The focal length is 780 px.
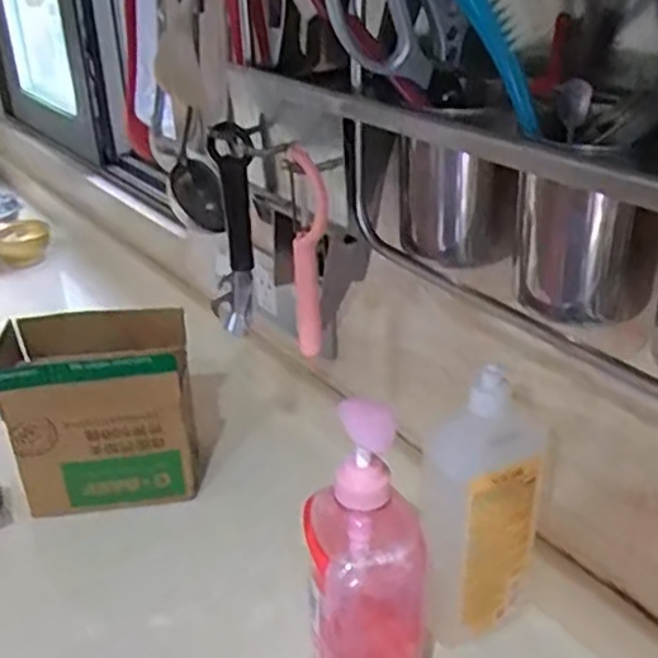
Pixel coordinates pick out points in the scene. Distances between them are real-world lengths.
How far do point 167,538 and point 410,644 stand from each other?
0.309 m

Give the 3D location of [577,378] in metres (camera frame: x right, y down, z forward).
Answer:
(0.190, 0.038, 0.592)

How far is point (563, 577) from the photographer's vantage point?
627mm

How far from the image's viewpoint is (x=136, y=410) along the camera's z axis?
0.726m

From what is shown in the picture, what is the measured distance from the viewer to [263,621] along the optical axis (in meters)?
0.632

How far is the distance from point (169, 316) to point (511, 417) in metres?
0.385

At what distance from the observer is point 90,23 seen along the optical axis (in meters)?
1.154

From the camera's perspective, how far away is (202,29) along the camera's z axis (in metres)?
0.752

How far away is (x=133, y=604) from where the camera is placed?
0.671 m

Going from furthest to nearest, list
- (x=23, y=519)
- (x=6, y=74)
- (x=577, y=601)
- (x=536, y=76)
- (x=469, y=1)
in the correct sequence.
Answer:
1. (x=6, y=74)
2. (x=23, y=519)
3. (x=577, y=601)
4. (x=536, y=76)
5. (x=469, y=1)

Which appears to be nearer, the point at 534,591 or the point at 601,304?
the point at 601,304

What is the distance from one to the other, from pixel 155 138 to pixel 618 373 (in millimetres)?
568

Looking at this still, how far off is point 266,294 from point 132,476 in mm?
252

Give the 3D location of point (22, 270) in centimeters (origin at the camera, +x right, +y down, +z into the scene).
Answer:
(-50.1, -9.5, 129.6)

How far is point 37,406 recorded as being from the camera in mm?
707

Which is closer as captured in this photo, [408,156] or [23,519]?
[408,156]

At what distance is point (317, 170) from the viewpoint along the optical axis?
519 mm

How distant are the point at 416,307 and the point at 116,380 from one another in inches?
10.94

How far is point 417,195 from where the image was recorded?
52.3 centimetres

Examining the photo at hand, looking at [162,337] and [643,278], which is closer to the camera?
[643,278]

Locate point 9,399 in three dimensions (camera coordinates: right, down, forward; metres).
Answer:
(-0.282, 0.063, 0.698)

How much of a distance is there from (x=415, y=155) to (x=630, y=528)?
0.321m

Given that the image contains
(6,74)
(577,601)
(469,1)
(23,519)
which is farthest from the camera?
(6,74)
